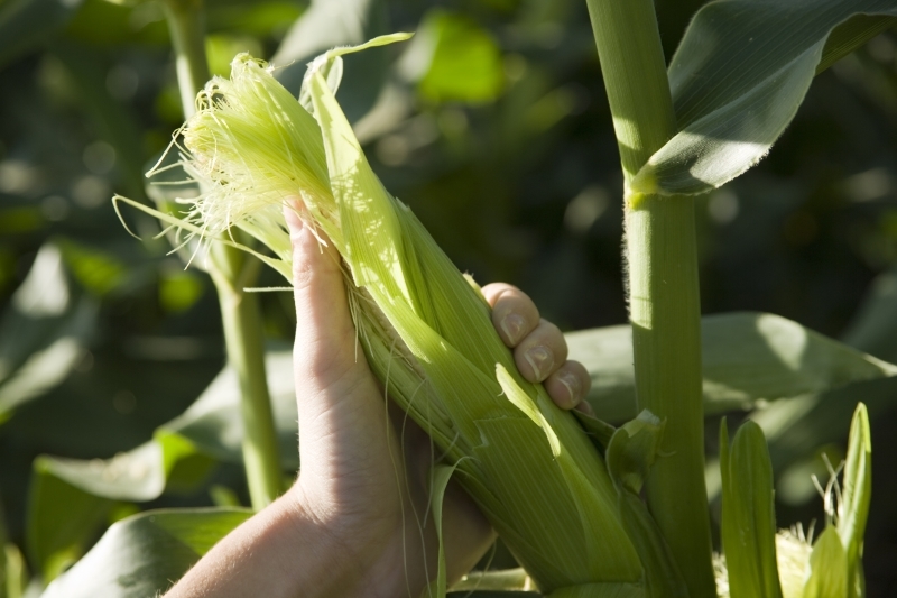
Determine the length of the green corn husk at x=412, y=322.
23.5 centimeters.
